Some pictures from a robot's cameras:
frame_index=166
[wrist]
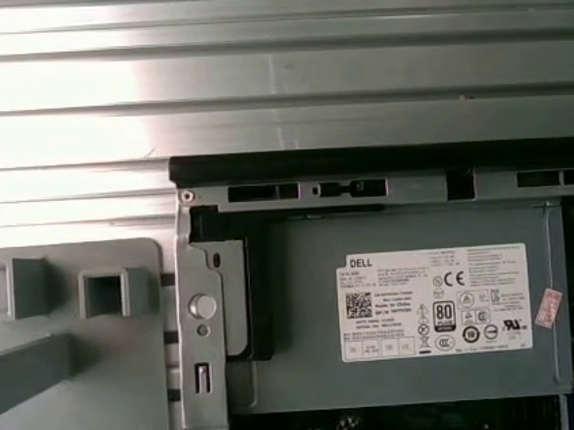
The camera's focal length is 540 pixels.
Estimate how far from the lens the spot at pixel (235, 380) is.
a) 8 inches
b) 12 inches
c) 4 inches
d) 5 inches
a
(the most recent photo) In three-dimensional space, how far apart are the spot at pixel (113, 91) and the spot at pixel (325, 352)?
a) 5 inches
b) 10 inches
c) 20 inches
b
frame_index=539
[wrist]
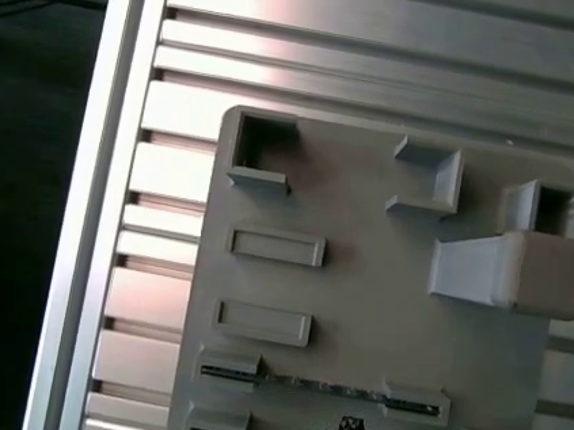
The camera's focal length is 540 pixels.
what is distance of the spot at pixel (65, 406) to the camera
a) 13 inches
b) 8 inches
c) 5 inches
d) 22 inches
a
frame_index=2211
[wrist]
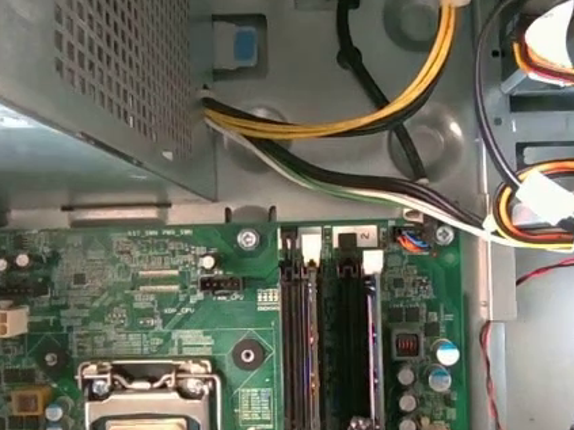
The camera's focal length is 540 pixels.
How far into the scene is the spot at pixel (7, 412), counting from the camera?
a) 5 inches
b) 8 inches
b
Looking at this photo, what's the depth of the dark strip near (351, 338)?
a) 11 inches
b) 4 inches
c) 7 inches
c
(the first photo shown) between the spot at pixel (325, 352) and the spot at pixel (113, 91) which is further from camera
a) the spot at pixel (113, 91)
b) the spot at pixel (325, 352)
a
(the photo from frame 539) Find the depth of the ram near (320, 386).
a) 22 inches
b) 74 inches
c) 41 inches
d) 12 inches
d
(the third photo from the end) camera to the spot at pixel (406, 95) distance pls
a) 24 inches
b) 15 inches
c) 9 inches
b
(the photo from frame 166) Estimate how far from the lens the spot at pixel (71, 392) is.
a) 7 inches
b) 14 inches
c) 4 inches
b
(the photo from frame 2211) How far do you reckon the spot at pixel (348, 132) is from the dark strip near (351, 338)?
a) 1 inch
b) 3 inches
b
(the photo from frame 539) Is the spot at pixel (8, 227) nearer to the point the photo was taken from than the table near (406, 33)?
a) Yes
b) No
b
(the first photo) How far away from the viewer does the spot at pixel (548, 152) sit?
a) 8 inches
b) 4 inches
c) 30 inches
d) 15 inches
a
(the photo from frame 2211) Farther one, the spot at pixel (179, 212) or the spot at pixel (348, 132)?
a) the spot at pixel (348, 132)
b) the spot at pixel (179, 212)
b
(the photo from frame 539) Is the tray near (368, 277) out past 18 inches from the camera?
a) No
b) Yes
a
